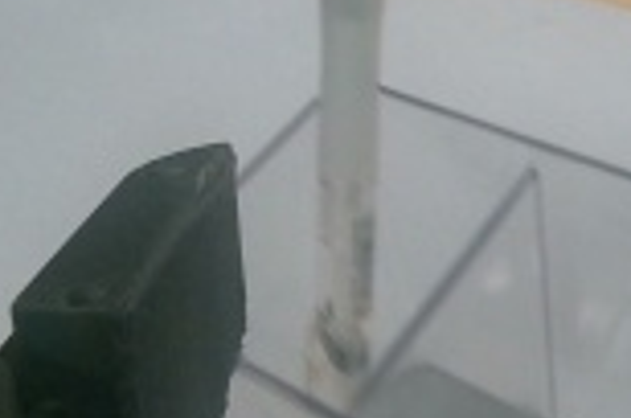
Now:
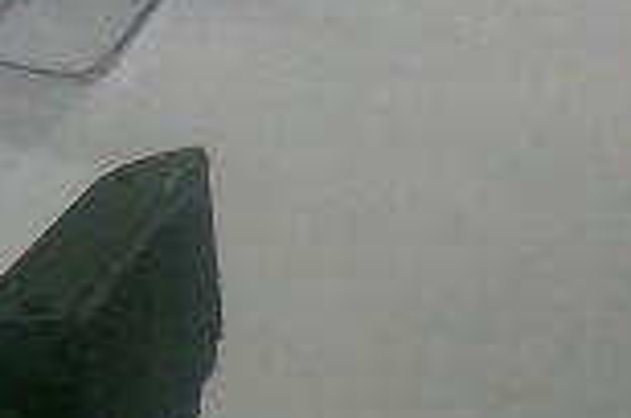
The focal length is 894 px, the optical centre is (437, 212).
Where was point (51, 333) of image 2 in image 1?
on the gripper
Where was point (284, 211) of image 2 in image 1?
out of view
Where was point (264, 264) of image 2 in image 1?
out of view
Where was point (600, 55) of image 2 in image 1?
out of view
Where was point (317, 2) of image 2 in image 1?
out of view
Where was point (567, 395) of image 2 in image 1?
out of view
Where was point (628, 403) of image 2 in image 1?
out of view
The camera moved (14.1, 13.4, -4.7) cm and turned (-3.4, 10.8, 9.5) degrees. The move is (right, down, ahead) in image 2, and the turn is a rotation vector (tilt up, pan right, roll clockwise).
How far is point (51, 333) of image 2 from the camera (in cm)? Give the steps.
In image 1: it moves with the camera, so can't triangulate
Estimated depth: about 6.8 cm
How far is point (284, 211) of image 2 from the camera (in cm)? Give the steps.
In image 1: out of view, so can't triangulate
Estimated depth: about 20.0 cm
